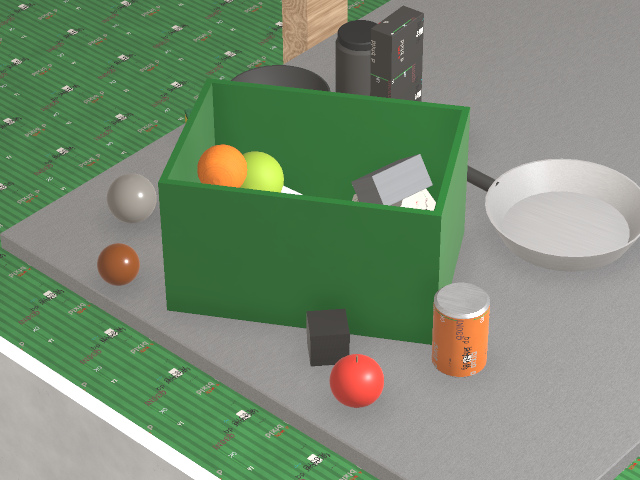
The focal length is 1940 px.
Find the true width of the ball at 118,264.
0.06 m
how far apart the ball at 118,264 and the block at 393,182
0.40 m
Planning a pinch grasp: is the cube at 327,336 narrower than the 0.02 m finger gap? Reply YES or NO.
NO
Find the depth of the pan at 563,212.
2.87 m
